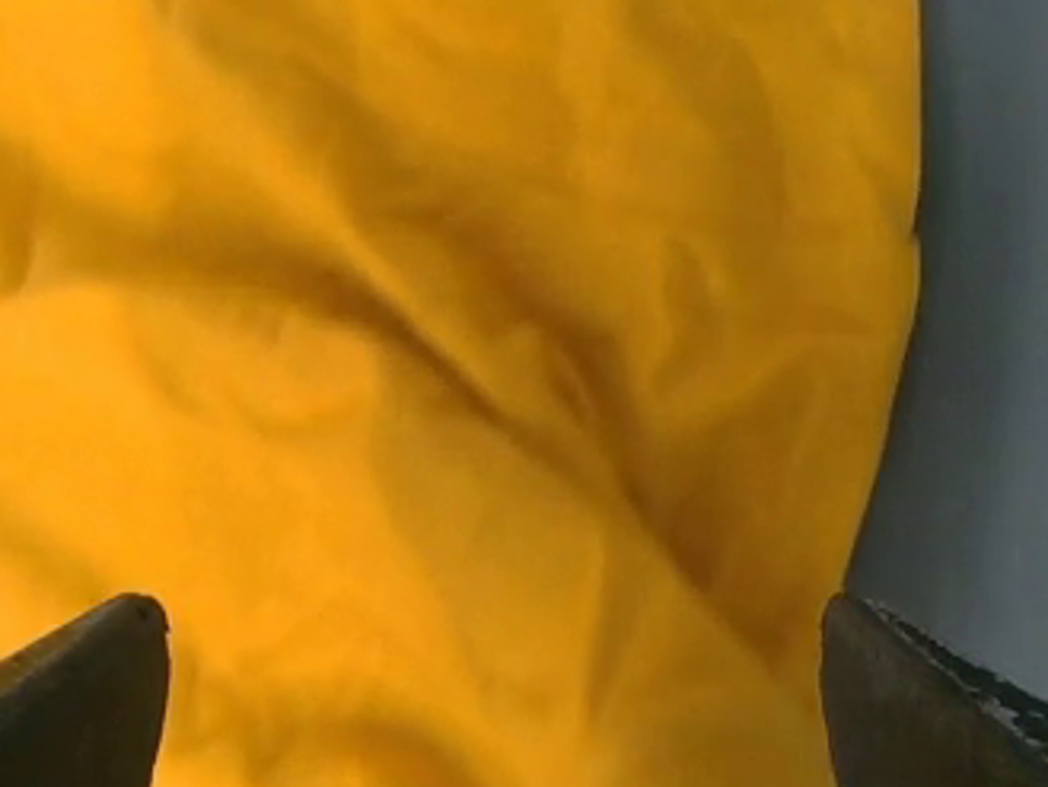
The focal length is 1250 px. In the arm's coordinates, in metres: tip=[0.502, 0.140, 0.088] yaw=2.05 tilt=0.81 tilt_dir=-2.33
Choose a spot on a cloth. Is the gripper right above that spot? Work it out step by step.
Cloth: pixel (278, 157)
Spot straight below the gripper: (580, 564)
Offset right in the image ≈ -0.058 m
Offset up in the image ≈ 0.063 m
Image right, in the arm's axes = (cos(yaw), sin(yaw)) = (cos(2.05), sin(2.05)) = (-0.461, 0.887)
Image up, in the arm's axes = (-sin(yaw), cos(yaw)) = (-0.887, -0.461)
Move = offset right × image right + offset up × image up = -0.058 × (-0.461, 0.887) + 0.063 × (-0.887, -0.461) = (-0.029, -0.080) m
Target = tip + move = (0.502, 0.140) + (-0.029, -0.080) = (0.473, 0.060) m
Length of the move = √((-0.029)² + (-0.080)²) = 0.085 m
Lined up (within 0.02 m)? 0.085 ≥ 0.02, so no
